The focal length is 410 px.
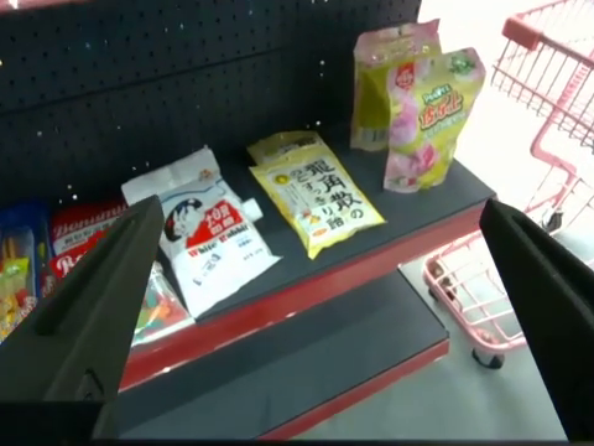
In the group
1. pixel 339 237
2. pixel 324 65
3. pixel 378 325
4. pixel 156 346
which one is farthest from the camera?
pixel 378 325

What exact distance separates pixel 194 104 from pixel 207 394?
0.56 meters

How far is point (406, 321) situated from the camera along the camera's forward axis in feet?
3.06

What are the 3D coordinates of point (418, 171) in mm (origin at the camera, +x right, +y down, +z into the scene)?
(187, -78, 633)

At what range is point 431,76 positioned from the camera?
1.894ft

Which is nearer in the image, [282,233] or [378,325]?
[282,233]

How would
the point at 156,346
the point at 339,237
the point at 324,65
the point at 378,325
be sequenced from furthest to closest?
the point at 378,325
the point at 324,65
the point at 339,237
the point at 156,346

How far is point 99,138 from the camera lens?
584 millimetres

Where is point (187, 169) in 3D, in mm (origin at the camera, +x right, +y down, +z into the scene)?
(-163, -79, 603)

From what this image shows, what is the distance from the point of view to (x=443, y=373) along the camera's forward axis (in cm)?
98.2

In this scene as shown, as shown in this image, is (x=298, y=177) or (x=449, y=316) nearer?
(x=298, y=177)

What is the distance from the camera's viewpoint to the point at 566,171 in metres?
1.16

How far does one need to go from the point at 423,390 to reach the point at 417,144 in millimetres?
631

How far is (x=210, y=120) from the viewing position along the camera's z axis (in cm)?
65.4

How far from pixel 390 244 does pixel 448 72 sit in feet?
0.85

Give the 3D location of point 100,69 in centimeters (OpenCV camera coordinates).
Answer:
(-25.4, -19.7, 52.5)

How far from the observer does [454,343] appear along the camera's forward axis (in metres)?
1.03

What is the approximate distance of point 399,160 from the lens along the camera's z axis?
62.5 centimetres

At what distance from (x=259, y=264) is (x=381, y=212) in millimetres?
214

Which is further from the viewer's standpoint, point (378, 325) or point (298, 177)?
point (378, 325)

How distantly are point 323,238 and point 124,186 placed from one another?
0.28 meters

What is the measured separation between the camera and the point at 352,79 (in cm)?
73.0

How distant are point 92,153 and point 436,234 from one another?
0.53 m
